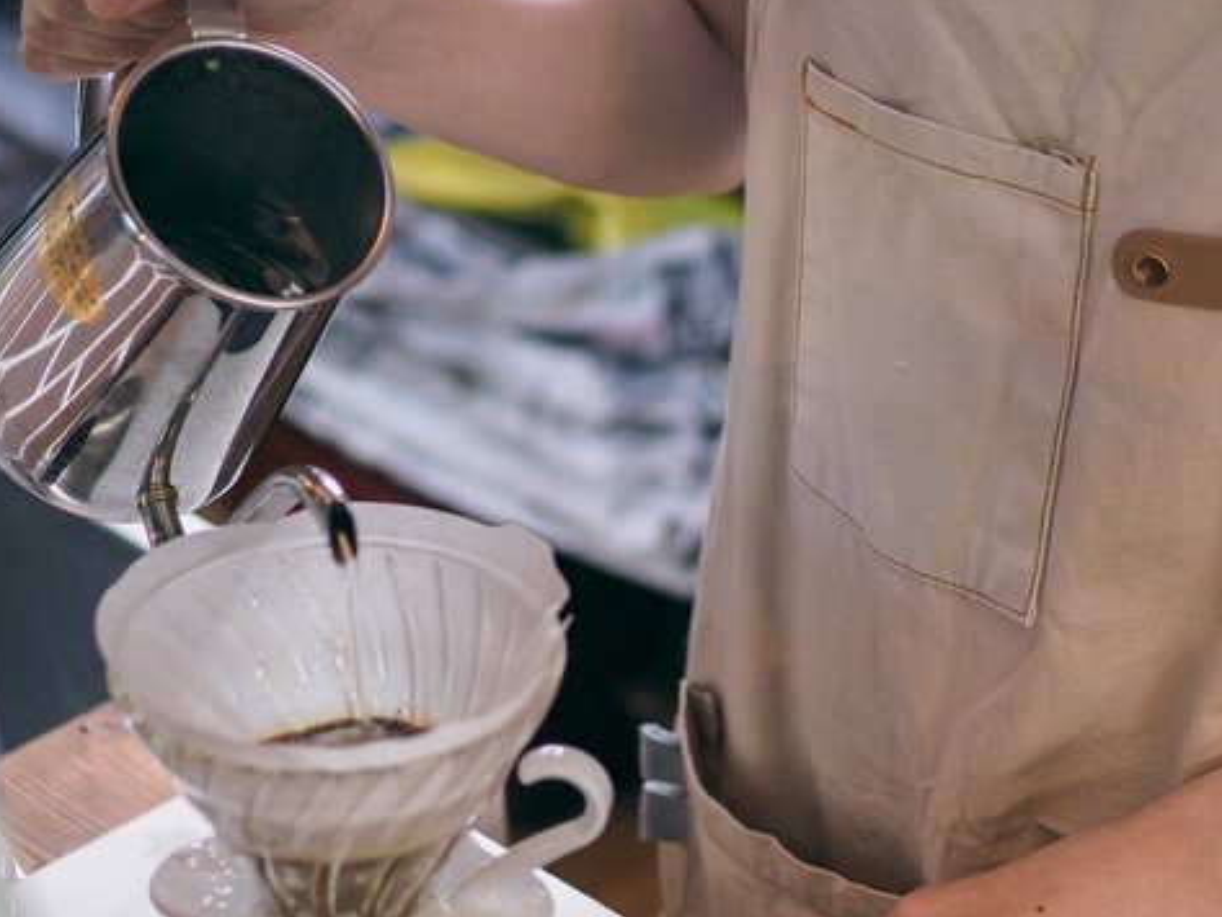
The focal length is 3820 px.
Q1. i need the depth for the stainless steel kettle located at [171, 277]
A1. Roughly 93.0cm from the viewpoint.

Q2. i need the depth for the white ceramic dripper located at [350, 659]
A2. Roughly 92.3cm from the viewpoint.

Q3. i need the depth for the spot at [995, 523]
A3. Roughly 103.9cm from the viewpoint.

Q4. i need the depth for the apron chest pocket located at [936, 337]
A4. Roughly 103.3cm from the viewpoint.

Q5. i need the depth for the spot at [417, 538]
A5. Roughly 91.7cm from the viewpoint.

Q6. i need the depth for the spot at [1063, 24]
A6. Roughly 99.3cm from the viewpoint.

